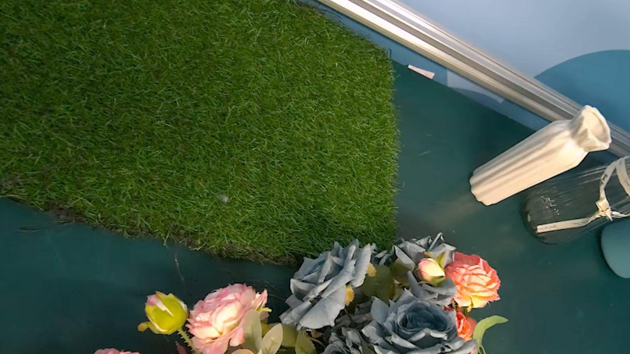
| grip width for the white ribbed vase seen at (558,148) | 0.056m |
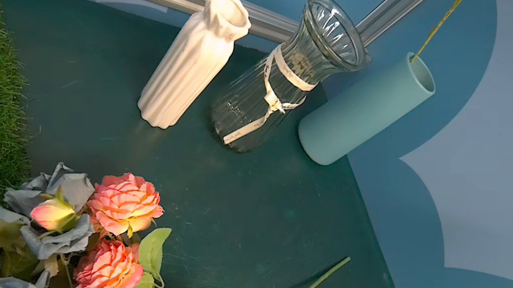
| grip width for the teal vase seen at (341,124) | 0.080m |
